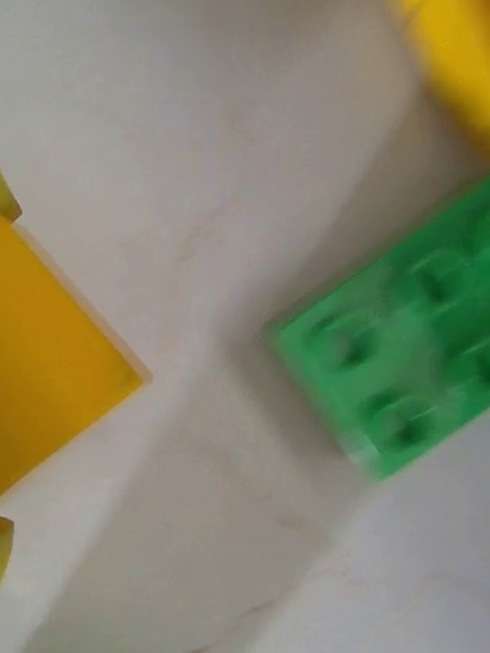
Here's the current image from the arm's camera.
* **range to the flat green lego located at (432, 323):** 10.2 centimetres
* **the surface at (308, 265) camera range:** 12.1 centimetres
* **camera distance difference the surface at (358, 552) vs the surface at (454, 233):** 2.3 centimetres
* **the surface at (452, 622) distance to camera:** 12.7 centimetres
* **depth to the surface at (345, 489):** 12.4 centimetres
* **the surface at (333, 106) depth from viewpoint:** 12.0 centimetres
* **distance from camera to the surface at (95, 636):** 12.2 centimetres
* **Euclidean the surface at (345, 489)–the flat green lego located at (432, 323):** 4.1 centimetres
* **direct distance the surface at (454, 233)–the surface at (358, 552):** 6.6 centimetres
